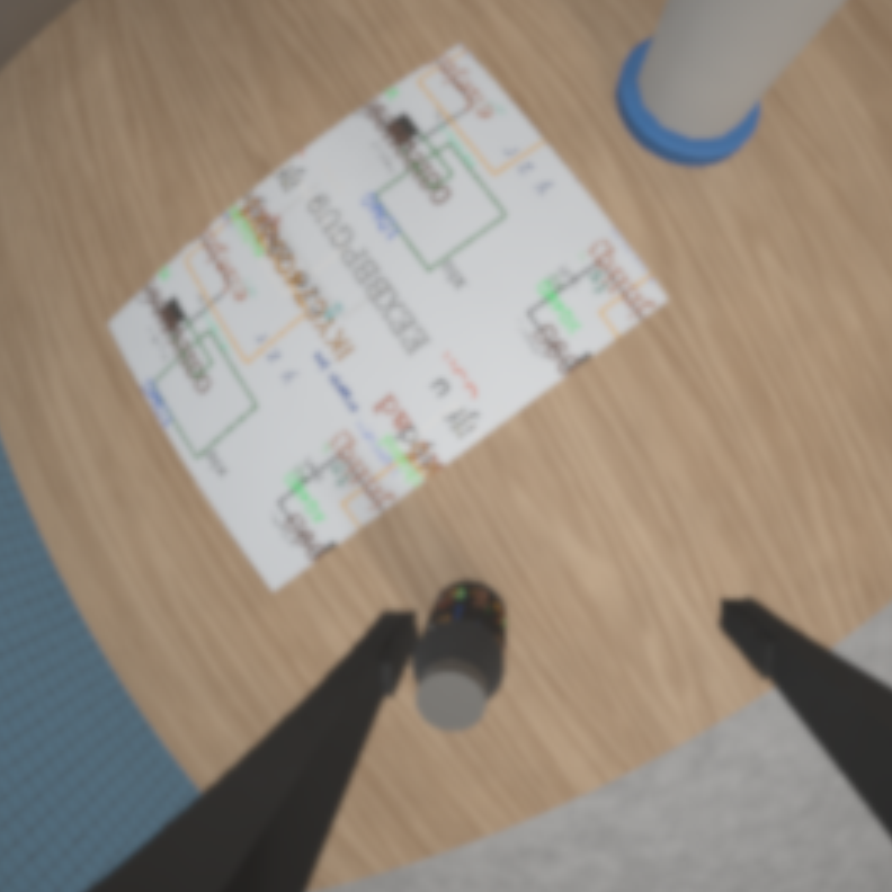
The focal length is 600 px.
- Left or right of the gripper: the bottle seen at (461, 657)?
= left
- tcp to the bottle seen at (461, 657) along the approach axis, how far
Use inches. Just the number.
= 4.1
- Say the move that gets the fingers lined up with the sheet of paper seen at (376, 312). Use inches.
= 3.8 to the left / 4.1 up
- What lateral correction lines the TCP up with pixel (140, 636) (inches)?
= 11.0 to the left
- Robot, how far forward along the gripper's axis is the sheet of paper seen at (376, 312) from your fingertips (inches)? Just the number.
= 7.7
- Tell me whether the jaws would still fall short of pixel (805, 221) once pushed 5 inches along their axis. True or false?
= true
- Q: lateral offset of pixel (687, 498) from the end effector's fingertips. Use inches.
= 3.3 to the right
